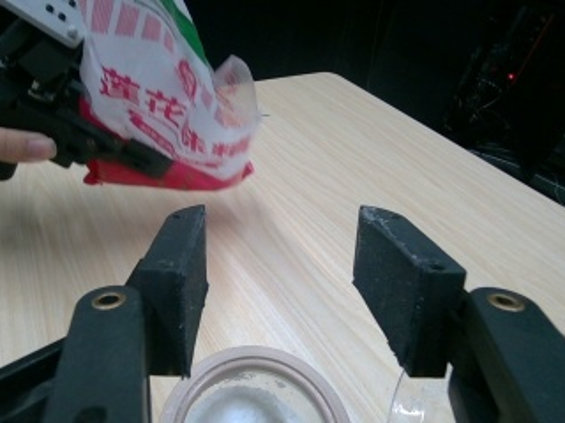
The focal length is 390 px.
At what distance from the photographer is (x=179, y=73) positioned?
235 mm

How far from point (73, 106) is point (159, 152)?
6.6cm

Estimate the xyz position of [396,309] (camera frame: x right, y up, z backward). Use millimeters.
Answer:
(24, -21, -85)

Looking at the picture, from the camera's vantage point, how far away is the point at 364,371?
0.917ft

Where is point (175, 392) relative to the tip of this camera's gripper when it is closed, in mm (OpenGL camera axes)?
(-44, -70, -45)

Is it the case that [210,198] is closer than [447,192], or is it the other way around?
[210,198]

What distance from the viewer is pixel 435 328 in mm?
78

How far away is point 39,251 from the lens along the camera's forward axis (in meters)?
0.310

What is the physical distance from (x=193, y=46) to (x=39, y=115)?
4.24 inches

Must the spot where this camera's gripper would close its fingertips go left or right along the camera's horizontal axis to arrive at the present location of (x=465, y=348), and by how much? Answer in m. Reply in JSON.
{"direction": "right", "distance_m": 0.034}

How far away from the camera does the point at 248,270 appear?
1.087 ft

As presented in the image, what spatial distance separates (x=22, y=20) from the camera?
8.13 inches

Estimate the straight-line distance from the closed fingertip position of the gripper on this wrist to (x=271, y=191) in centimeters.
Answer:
30.9

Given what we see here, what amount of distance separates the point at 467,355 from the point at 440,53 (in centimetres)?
161.8

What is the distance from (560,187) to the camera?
177.2 centimetres

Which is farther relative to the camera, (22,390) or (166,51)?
(166,51)

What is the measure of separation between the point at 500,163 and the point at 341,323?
1.782 m

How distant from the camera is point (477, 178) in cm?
50.5

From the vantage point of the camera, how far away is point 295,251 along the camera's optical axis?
35.9 centimetres

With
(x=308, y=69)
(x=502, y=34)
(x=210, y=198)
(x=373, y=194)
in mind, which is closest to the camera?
(x=210, y=198)

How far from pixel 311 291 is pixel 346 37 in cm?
148.0

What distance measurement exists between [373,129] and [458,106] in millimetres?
1430

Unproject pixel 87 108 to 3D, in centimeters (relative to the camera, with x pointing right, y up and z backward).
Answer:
(-13.0, 6.9, -24.5)

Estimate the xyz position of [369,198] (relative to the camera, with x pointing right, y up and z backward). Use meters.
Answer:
(0.096, 0.015, -0.438)

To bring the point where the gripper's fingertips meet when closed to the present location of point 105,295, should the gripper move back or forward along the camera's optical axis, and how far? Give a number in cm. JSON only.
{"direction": "back", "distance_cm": 4.6}

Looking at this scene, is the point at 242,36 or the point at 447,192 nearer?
the point at 447,192

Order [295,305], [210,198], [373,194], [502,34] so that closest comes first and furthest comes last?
[295,305]
[210,198]
[373,194]
[502,34]
